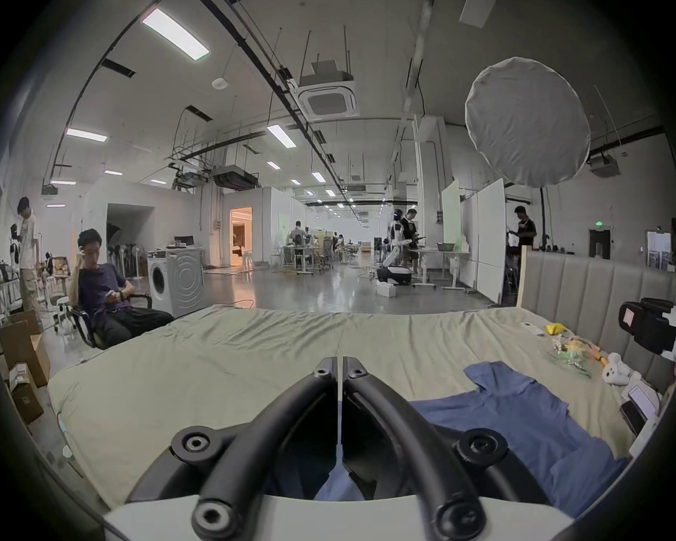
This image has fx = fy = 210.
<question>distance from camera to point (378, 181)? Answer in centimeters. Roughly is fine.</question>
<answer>769 cm</answer>
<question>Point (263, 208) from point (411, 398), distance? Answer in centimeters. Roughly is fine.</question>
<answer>761 cm</answer>
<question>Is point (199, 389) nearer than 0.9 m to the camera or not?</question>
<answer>yes</answer>
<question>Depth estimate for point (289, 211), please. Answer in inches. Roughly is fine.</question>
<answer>309 in</answer>
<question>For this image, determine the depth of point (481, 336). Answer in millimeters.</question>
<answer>692 mm</answer>
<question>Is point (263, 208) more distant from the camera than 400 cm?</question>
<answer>yes</answer>
